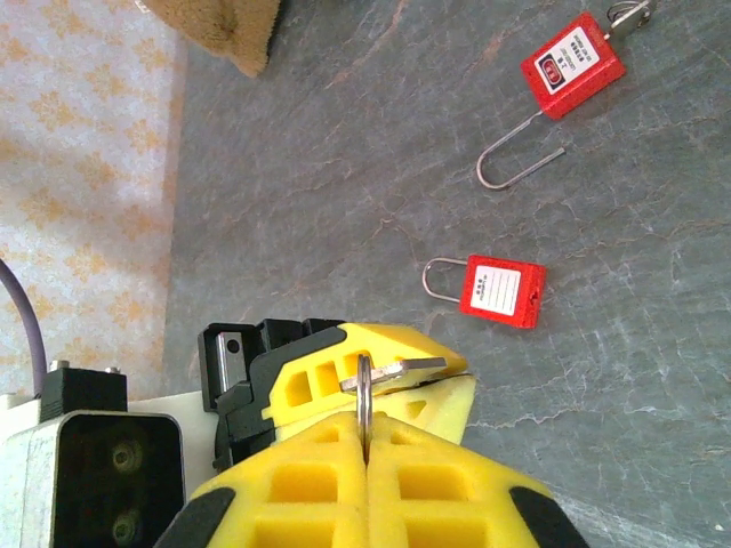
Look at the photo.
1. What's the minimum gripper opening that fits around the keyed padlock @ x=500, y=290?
37mm.
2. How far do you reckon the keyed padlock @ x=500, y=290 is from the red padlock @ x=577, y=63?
137mm.
